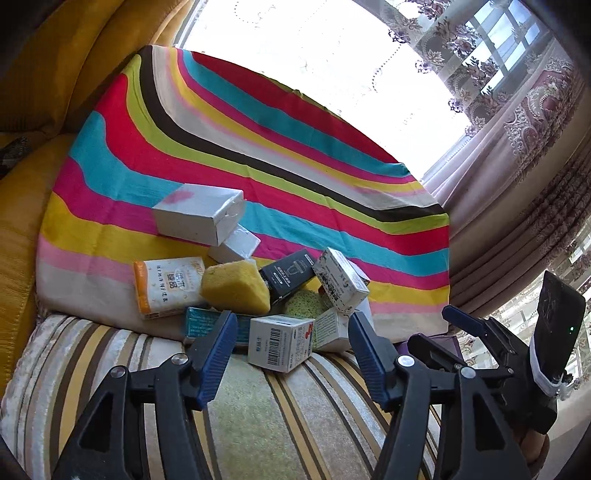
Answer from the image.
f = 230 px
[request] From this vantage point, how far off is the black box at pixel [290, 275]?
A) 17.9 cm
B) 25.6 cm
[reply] B
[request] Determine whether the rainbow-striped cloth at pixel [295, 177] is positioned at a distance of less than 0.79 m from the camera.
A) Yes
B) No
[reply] A
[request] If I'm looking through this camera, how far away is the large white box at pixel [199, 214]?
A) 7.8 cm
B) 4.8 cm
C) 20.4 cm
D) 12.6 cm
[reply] C
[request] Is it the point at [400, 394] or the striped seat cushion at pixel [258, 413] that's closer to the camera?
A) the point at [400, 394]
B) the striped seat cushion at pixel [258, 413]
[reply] A
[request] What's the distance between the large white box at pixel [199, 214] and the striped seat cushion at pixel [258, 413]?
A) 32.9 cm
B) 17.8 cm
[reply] B
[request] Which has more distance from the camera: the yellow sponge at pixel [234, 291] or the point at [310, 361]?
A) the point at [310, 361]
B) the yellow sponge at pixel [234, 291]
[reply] A
